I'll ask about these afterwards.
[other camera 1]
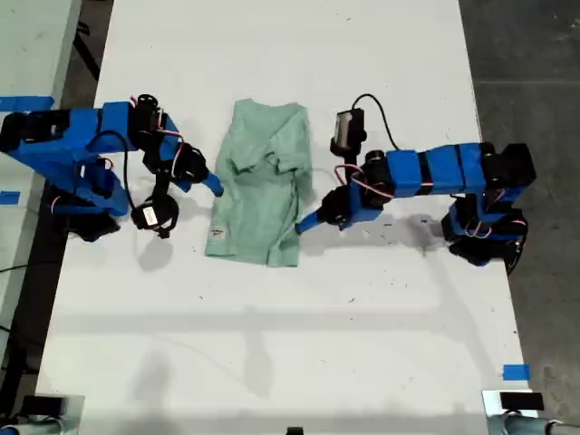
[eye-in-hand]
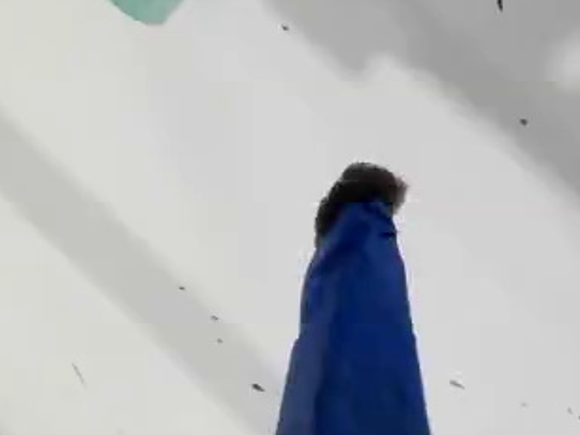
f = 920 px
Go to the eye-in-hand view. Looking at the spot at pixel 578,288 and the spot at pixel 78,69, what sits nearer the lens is the spot at pixel 578,288.
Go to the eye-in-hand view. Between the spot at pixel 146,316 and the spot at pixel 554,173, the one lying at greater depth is the spot at pixel 146,316.
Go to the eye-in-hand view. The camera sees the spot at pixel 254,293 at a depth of 0.240 metres.
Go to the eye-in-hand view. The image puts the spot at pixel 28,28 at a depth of 0.224 metres.
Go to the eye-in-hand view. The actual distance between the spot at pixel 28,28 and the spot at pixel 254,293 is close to 0.084 metres.
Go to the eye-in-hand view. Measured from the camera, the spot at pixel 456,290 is 0.209 metres away.
